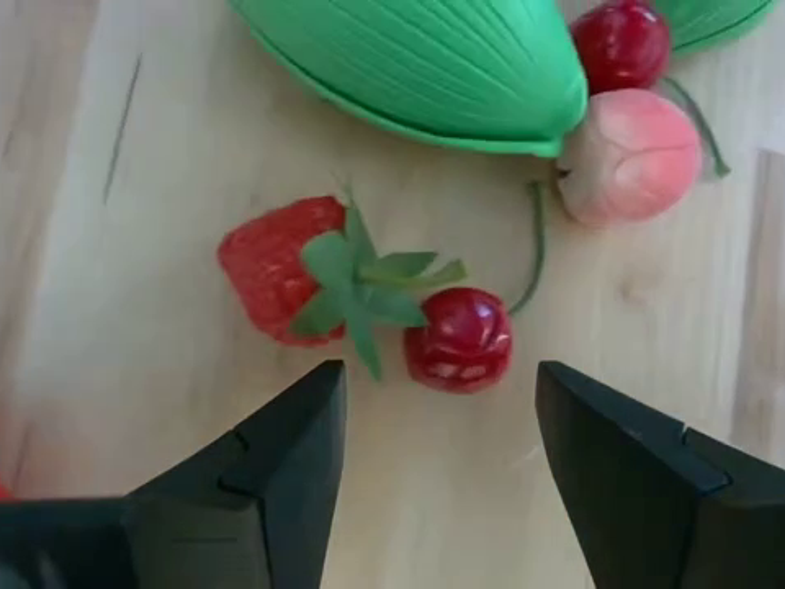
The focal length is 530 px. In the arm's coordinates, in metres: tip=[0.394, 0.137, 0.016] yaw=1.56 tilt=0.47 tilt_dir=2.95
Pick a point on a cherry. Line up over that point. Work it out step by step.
Cherry: at (458, 341)
Going straight down, the gripper lands at: (452, 384)
Error right in the image ≈ 0.001 m
Error up in the image ≈ 0.009 m
Image right, in the arm's axes = (cos(yaw), sin(yaw)) = (cos(1.56), sin(1.56)) = (0.011, 1.000)
Image up, in the arm's axes = (-sin(yaw), cos(yaw)) = (-1.000, 0.011)
Move = error right × image right + error up × image up = 0.001 × (0.011, 1.000) + 0.009 × (-1.000, 0.011) = (-0.009, 0.001) m
Target = tip + move = (0.394, 0.137) + (-0.009, 0.001) = (0.385, 0.138) m
Distance to move = √((-0.009)² + 0.001²) = 0.009 m
Lined up to begin with (within 0.02 m)? 0.009 < 0.02, so yes
